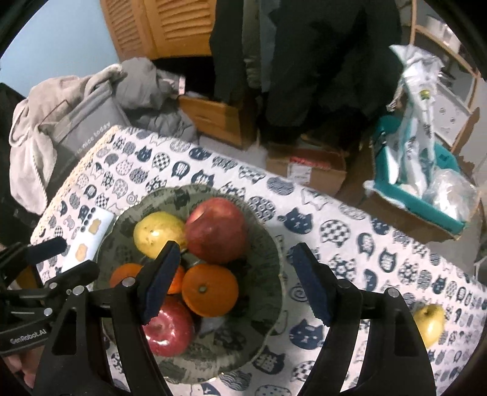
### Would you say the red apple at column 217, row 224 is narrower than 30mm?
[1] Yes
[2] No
[2]

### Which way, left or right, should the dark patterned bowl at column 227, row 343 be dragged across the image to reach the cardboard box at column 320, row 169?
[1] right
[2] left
[1]

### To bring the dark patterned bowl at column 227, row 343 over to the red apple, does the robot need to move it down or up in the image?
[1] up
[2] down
[1]

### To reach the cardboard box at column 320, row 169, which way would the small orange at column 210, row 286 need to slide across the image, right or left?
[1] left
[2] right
[2]

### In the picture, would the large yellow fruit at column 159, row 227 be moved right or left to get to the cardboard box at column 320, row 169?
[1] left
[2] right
[2]

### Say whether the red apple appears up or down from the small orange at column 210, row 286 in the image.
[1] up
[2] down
[1]

